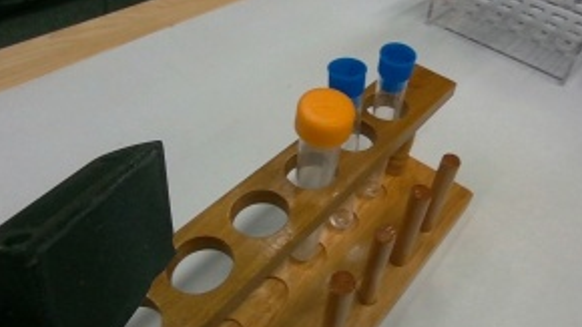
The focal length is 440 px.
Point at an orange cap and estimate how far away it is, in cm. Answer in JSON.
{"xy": [324, 119], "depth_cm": 15.2}
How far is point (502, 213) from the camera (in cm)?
28.9
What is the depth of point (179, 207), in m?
0.27
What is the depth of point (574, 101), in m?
0.39
